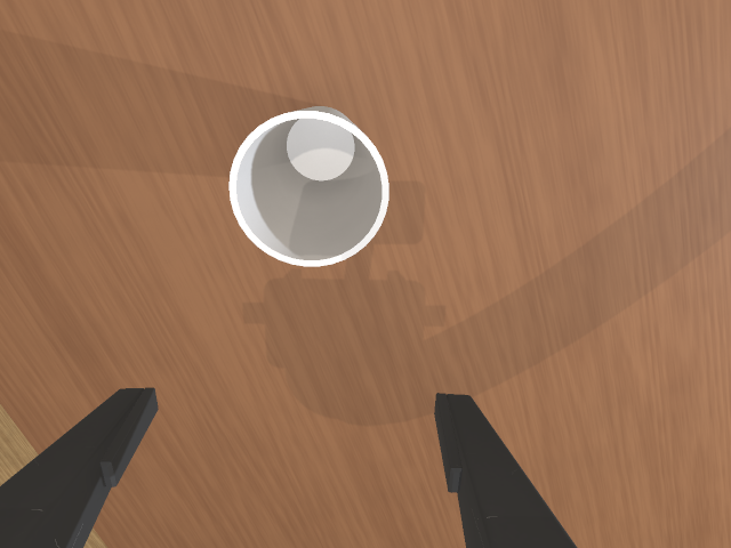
Q1. Point column 708, row 338, left or right of the fingertips, and how much (mm)? Answer in JSON. Count right as positive.
A1. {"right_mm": 267}

Q2. pointing at point column 669, row 19: required horizontal and vertical move
(Unit: mm) Answer in JSON. Positive means right and down.
A2. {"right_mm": 188, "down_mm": -68}

Q3. how far from the cup seen at column 308, row 187 are the gripper tips right now
(Unit: mm) Answer in JSON.
A3. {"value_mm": 233}

Q4. Do I correct left or right to get aligned with point column 390, row 353? Answer in JSON.
A4. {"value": "right"}

Q5. How far ahead of your fingertips is point column 708, row 338, counting only the way the gripper faces (mm)? Answer in JSON.
A5. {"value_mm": 258}

Q6. How far forward must the end effector still travel before its fingertips come level with point column 669, row 19 (mm)? Answer in JSON.
A6. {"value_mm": 260}

